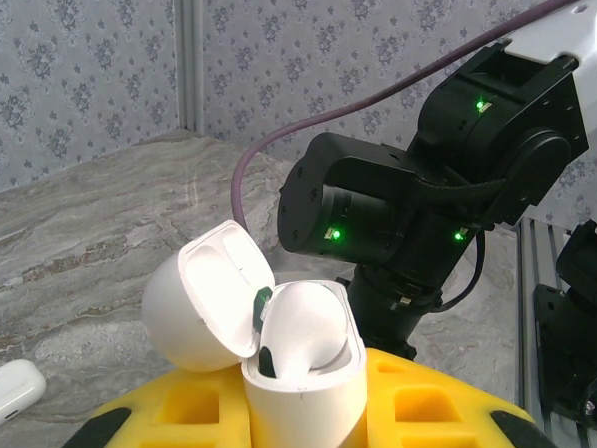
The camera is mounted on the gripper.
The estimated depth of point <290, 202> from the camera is 23.6 centimeters.
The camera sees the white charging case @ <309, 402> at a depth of 5.8 centimeters.
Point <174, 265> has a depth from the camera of 6.1 centimeters.
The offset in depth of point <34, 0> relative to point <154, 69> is -23.6 centimeters.
